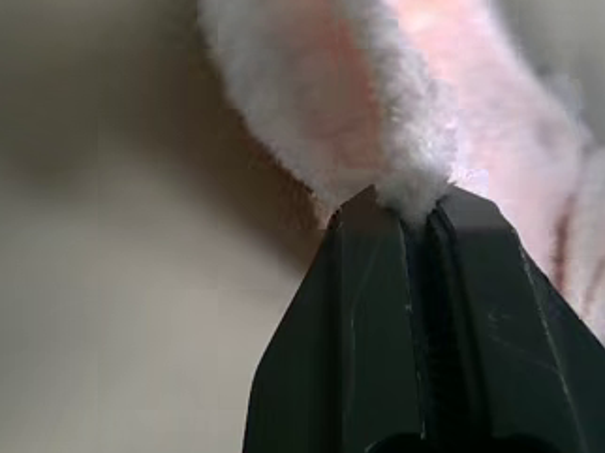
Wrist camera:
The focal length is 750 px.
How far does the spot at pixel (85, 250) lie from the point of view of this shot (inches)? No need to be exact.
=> 5 inches
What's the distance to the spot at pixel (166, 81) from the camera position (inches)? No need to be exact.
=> 5 inches
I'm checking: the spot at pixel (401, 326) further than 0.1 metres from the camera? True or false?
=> false
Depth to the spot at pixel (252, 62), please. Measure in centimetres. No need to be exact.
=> 13 centimetres
